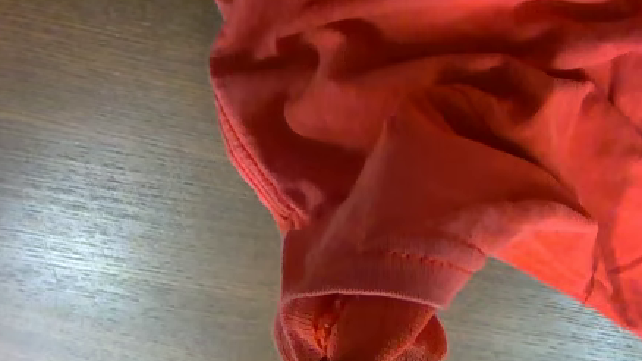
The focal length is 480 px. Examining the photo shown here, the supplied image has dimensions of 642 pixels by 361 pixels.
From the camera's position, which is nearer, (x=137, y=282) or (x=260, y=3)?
(x=260, y=3)

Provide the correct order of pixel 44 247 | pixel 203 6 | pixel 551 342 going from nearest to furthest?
pixel 203 6
pixel 551 342
pixel 44 247

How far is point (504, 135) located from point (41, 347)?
11.20 inches

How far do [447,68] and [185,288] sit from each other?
0.172 metres

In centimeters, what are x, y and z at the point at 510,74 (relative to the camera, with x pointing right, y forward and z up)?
(7.2, 17.8, 4.0)

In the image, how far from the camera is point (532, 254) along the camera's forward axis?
20.7 centimetres

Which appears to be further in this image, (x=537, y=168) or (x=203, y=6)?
(x=203, y=6)

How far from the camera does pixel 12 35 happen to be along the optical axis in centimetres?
21.9

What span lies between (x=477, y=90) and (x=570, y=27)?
0.040 metres

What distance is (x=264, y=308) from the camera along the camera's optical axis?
0.250 metres

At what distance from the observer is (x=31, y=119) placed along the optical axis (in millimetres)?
232

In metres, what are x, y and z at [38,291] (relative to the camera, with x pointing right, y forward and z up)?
(-0.157, 0.270, -0.062)

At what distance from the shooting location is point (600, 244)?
201 millimetres

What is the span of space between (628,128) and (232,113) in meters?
0.159

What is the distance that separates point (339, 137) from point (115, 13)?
10.7 centimetres

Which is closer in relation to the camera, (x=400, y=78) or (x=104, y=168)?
(x=400, y=78)

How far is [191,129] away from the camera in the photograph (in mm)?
221

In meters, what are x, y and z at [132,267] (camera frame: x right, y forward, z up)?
(-0.099, 0.254, -0.046)

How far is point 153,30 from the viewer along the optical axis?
208 mm

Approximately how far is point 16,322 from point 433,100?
266 millimetres

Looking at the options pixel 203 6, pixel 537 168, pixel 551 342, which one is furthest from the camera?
pixel 551 342

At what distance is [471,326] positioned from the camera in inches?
9.24

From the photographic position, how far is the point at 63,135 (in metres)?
0.232
